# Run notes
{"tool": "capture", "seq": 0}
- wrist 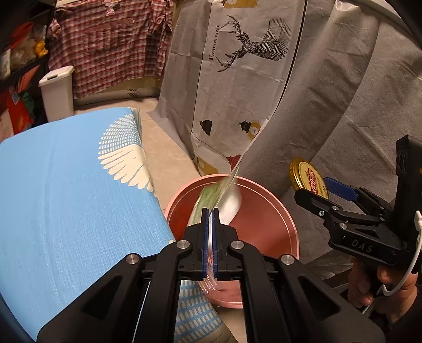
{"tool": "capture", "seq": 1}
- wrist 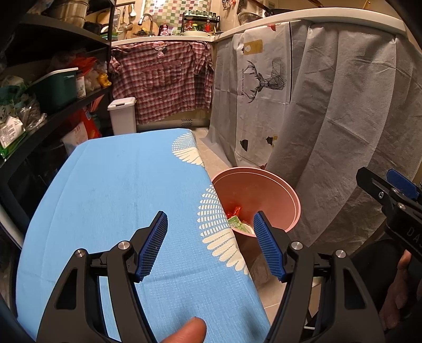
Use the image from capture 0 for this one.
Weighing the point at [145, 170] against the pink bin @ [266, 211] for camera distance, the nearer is the point at [145, 170].
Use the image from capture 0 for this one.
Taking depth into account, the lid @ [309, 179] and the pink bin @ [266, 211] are one hundred eighty-seven millimetres apart.
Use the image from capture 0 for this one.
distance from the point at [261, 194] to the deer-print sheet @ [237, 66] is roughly three hundred thirty-six millimetres
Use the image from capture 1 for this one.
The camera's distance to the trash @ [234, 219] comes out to five hundred thirteen millimetres.
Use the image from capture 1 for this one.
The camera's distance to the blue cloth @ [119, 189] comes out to three hundred twenty-four millimetres.
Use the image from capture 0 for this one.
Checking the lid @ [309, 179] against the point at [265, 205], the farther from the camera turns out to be the point at [265, 205].
